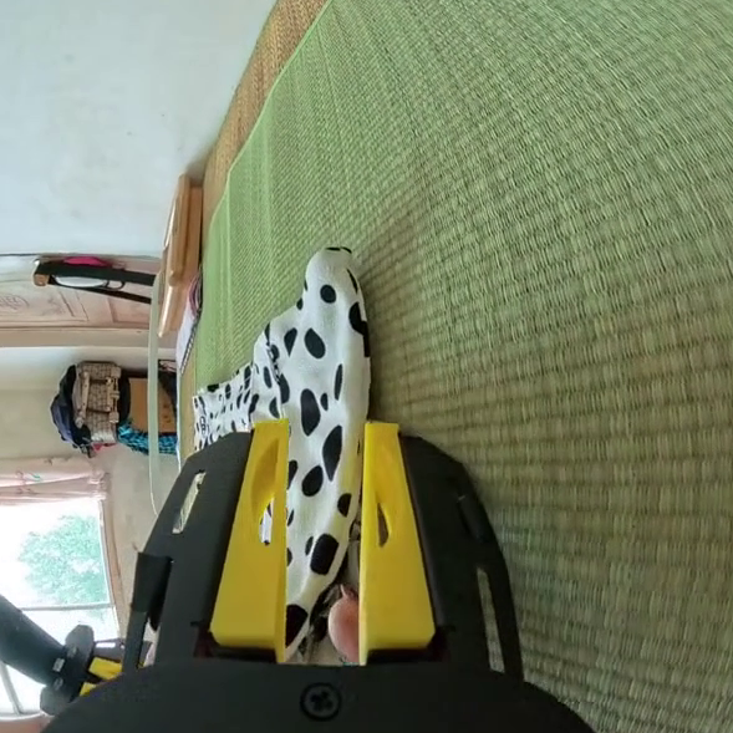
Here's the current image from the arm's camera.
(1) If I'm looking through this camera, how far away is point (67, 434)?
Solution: around 1694 mm
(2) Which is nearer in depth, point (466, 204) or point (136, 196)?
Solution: point (466, 204)
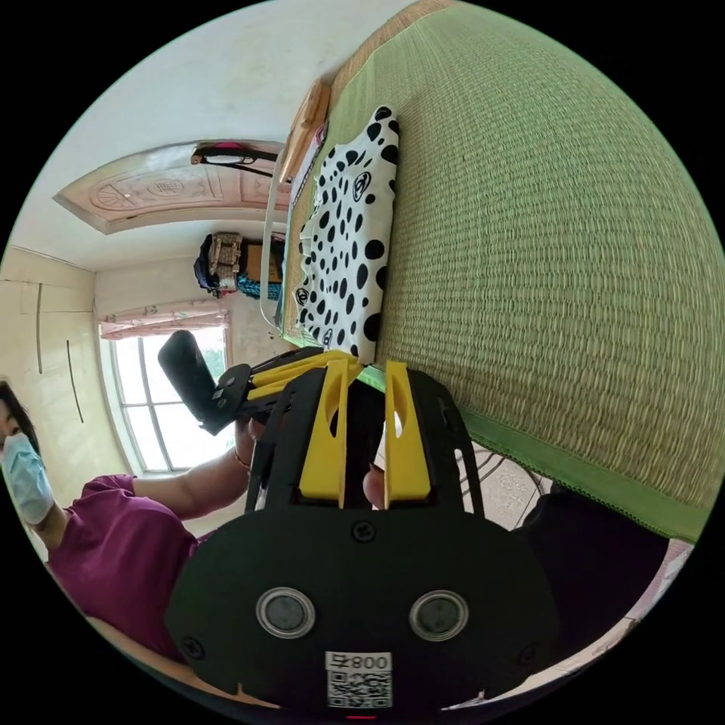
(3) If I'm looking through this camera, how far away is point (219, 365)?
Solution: around 2584 mm
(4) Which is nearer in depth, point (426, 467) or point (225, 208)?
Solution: point (426, 467)
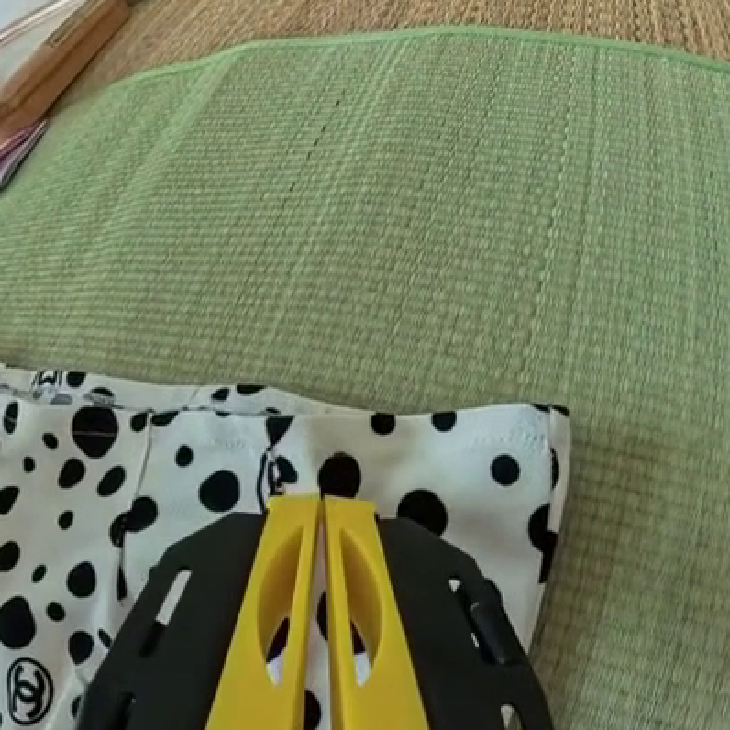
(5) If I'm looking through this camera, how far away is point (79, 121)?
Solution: around 492 mm
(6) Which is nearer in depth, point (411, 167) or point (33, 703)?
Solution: point (33, 703)
